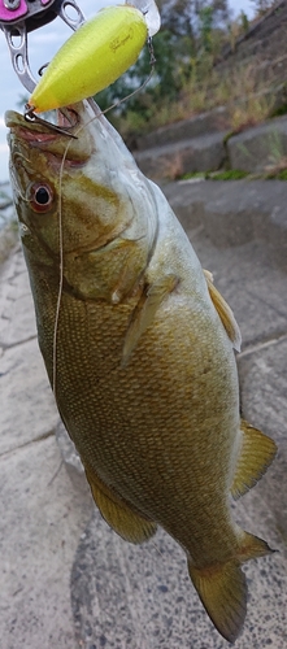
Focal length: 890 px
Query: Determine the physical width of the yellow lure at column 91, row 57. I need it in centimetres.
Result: ~3 centimetres
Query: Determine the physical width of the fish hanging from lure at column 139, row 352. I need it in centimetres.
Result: ~11 centimetres
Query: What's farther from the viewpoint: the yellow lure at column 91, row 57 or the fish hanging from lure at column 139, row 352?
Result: the fish hanging from lure
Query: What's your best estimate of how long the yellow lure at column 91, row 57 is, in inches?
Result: ~3 inches
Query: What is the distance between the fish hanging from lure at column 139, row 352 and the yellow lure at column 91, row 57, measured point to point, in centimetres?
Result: ~16 centimetres
